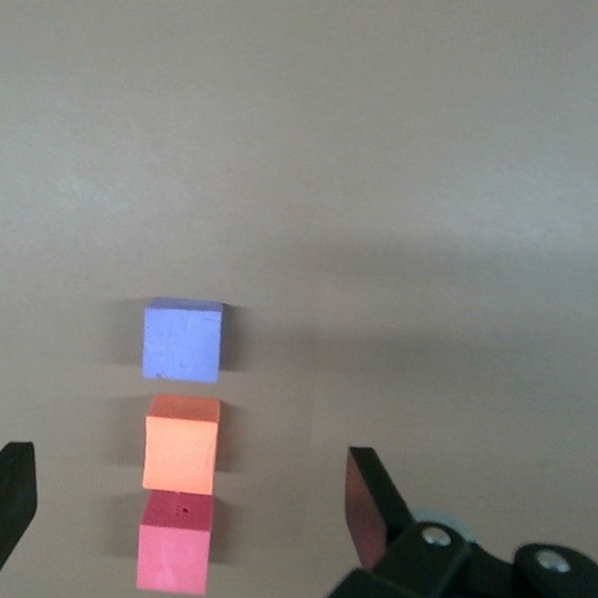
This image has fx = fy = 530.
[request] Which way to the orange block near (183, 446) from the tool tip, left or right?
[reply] left
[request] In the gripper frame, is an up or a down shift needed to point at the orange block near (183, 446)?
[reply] down
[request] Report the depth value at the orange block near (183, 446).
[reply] 17.3 in
